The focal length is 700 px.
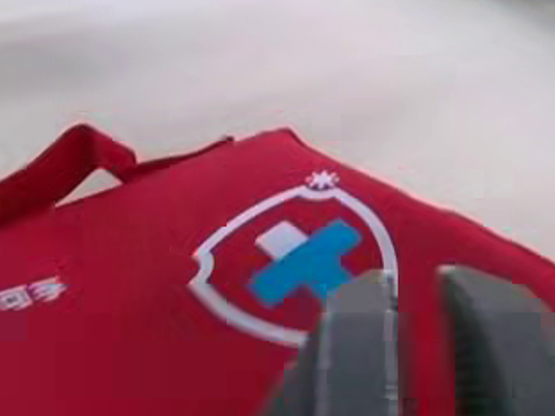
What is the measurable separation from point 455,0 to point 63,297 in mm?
398

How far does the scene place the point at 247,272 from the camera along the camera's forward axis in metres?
0.213

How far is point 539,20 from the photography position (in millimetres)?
504

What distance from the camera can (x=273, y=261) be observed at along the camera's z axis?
0.701 feet

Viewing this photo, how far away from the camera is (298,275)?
8.17 inches

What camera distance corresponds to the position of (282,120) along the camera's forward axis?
36.5cm

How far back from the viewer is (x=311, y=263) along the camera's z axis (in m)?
0.210

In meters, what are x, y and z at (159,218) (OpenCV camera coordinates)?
(-0.039, 0.004, 0.242)

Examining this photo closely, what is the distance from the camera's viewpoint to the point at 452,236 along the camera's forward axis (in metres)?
0.205

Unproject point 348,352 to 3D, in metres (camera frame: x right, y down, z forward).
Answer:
(0.007, 0.015, 0.070)

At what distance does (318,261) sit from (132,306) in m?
0.057

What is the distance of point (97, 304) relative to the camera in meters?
0.211

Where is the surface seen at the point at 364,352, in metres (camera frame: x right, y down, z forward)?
(0.009, 0.015, 0.070)

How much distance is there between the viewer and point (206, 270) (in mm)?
217

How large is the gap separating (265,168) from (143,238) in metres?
0.051
